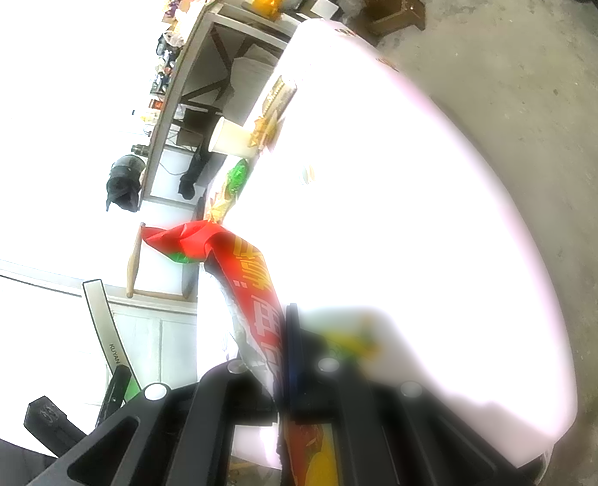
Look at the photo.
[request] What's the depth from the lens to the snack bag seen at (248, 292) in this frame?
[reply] 0.104 meters.
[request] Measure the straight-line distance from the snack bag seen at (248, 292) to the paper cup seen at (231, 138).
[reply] 0.406 meters.
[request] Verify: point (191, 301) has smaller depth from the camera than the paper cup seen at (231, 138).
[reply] No.
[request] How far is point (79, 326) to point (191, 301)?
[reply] 1.122 meters.
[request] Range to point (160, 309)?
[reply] 1.794 meters.
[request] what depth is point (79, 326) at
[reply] 1.364 meters.
